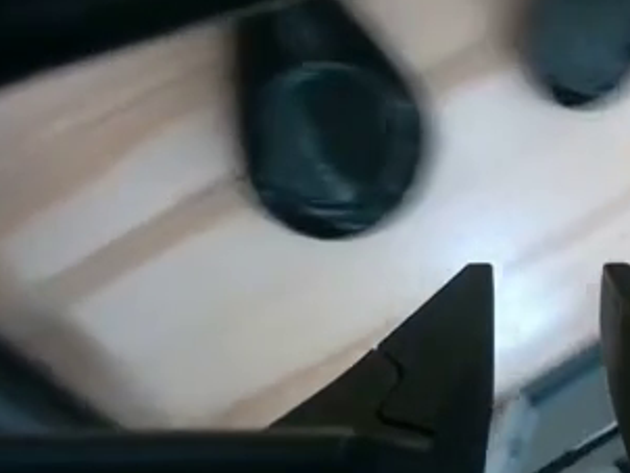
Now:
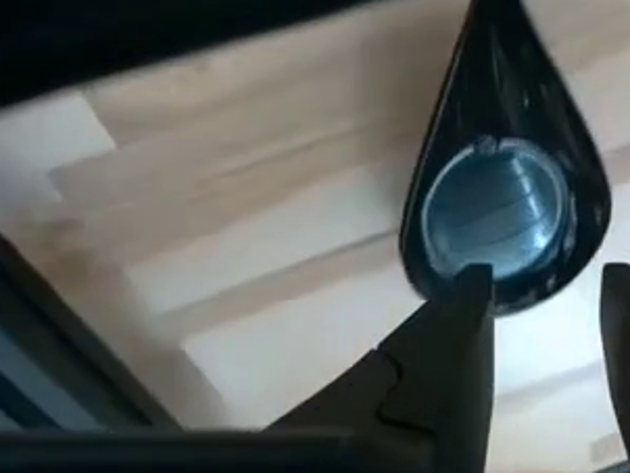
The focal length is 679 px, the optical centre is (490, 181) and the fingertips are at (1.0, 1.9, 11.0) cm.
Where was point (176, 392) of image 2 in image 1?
[76, 365]
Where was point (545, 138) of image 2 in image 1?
[357, 56]
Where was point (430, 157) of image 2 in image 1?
[250, 94]
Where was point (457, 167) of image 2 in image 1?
[281, 98]
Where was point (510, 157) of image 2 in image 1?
[328, 80]
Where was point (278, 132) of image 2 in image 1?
[103, 90]
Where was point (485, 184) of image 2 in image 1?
[311, 109]
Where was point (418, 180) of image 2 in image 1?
[246, 118]
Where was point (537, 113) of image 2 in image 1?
[340, 36]
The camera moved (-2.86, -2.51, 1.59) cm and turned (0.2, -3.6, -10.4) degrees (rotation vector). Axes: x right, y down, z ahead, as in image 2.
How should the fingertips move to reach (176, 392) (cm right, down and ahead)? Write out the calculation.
Match in image 1: (76, 365)
Lens distortion: small
Without the rotation = (76, 365) rotated by (-0.2, 3.6, 10.4) degrees = (107, 290)
Shift in y = 290 − 392 = -102 px
Pixels from centre = 290 − 181 = 109 px
Depth = (focal length × move down − pixels from centre × move ahead) / shift = (679 × (-2.51) − 109 × 1.59) / (-102) = (-1704.29 − 173.31) / (-102) = -1877.6 / (-102) = 18.4 cm
Right of the camera ≈ -8.6 cm
Down from the camera ≈ 5.8 cm
Offset = (right, down, depth) − fingertips = (-8.6, 5.8, 18.4) − (1.0, 1.9, 11.0) = (-9.6, 3.9, 7.4) cm
Between the fingers? no
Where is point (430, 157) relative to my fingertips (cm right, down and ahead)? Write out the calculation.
Match in image 1: (250, 94)
Lens distortion: small
Without the rotation = (250, 94) rotated by (-0.2, 3.6, 10.4) degrees = (316, 61)
Shift in x = 316 − 430 = -114 px
Pixels from centre = 316 − 490 = -174 px
Depth = (focal length × move right − pixels from centre × move ahead) / shift = (679 × (-2.86) − (-174) × 1.59) / (-114) = (-1941.94 − (-276.66)) / (-114) = -1665.28 / (-114) = 14.6 cm
Right of the camera = (x − centre x) × depth / focal length = (430 − 490) × 14.6 / 679 = -1.3 cm
Down from the camera = (y − centre y) × depth / focal length = (157 − 181) × 14.6 / 679 = -0.5 cm
Offset = (right, down, depth) − fingertips = (-1.3, -0.5, 14.6) − (1.0, 1.9, 11.0) = (-2.3, -2.4, 3.6) cm
Between the fingers? no
